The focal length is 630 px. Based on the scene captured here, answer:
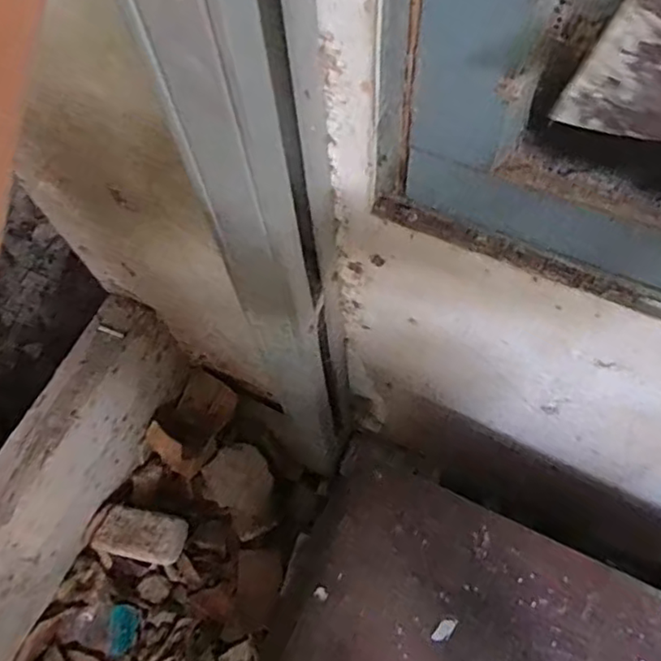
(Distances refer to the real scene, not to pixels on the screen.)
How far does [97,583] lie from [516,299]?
48.33 inches

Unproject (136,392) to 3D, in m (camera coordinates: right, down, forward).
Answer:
(-0.435, 0.139, 1.421)

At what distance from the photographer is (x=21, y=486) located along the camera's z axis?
1.20 m

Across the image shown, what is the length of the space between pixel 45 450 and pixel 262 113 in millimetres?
1020

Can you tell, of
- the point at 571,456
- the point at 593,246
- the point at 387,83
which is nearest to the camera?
the point at 387,83

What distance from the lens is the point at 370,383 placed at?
3.842 ft

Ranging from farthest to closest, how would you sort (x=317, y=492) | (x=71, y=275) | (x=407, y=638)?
(x=71, y=275), (x=317, y=492), (x=407, y=638)

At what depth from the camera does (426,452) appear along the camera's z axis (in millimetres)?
1399

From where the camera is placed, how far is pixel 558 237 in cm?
59.8

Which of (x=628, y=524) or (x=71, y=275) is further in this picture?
(x=71, y=275)

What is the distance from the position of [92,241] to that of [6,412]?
1.06m

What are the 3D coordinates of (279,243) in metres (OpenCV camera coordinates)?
(-0.047, -0.080, 0.584)

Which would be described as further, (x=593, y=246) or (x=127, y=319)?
(x=127, y=319)

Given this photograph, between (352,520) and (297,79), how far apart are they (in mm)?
602

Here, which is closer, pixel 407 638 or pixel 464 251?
pixel 464 251

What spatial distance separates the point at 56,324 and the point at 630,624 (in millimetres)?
1793

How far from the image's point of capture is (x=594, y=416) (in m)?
0.85

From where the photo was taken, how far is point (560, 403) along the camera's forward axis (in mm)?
849

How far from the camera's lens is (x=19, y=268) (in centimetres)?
212.6

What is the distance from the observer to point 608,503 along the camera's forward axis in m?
1.37

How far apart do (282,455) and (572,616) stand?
0.82 meters

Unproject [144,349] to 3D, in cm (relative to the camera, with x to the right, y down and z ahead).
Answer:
(-40.5, 4.1, 137.9)

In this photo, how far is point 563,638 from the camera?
32.63 inches
